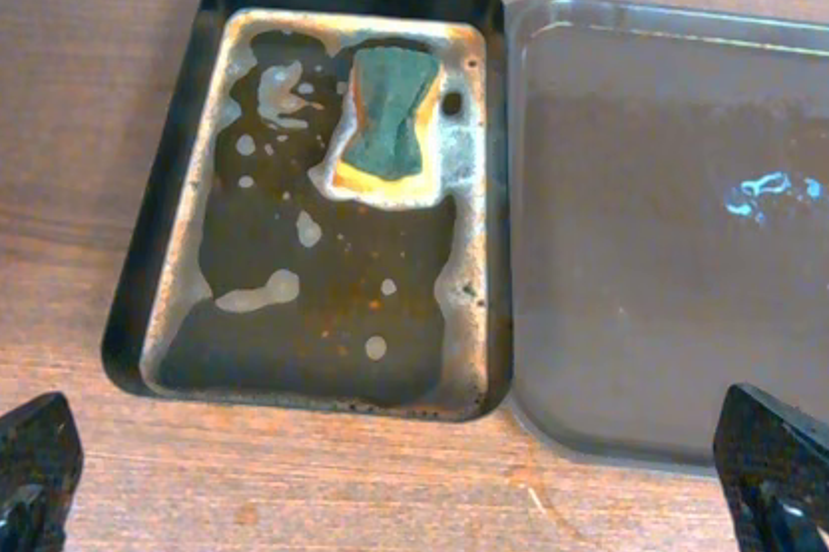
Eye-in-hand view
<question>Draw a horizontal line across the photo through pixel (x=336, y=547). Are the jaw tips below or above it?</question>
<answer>above</answer>
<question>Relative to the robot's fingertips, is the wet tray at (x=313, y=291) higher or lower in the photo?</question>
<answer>higher</answer>
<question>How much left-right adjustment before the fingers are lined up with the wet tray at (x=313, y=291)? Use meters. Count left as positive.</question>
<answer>0.046</answer>
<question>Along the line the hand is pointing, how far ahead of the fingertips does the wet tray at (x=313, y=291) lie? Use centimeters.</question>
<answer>21.4</answer>
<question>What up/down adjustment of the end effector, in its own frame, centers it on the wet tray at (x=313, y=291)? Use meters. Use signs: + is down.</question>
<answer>0.123</answer>
